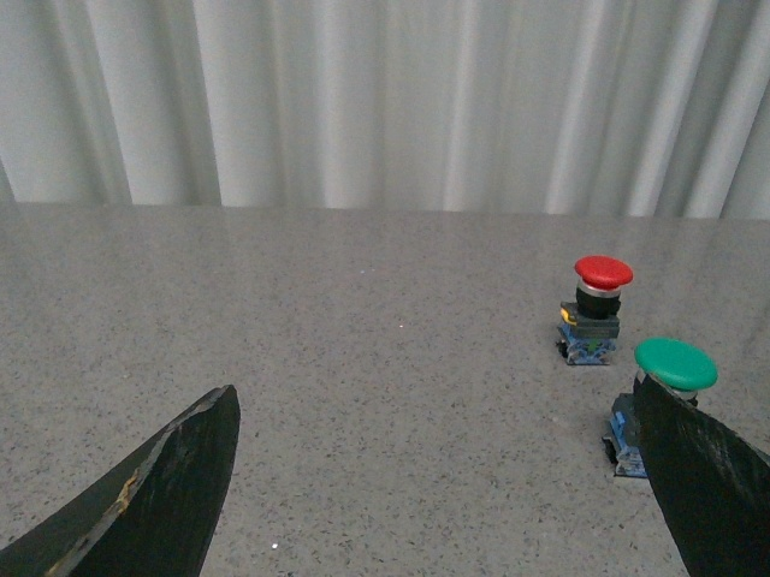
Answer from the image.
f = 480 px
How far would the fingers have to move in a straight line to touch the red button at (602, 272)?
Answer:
The fingertips are 27 cm from the red button at (602, 272).
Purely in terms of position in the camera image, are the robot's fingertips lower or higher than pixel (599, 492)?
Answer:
The robot's fingertips are higher in the camera image.
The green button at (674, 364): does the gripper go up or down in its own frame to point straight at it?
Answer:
In the gripper frame, the vertical direction toward the green button at (674, 364) is down.
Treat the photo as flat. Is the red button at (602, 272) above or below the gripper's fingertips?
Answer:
In the photo, the red button at (602, 272) is above the gripper's fingertips.
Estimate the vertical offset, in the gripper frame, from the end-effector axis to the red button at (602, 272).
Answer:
For the arm to point straight at the red button at (602, 272), its up/down shift in gripper coordinates is 8 cm down.
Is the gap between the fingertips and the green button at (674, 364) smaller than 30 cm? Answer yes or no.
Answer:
yes
